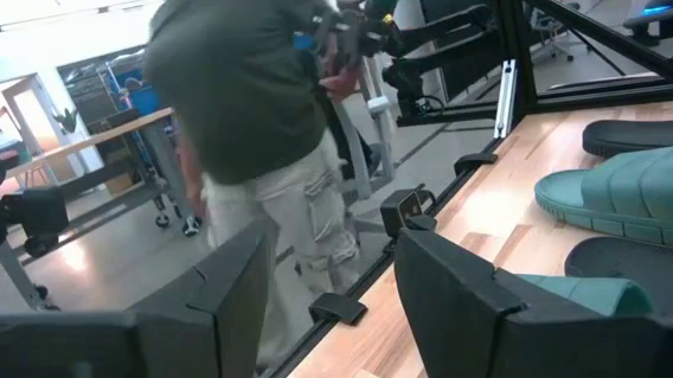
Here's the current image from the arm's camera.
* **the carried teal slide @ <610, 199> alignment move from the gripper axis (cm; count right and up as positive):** [28.0, -9.4]
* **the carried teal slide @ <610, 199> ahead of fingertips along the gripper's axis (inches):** 8.6
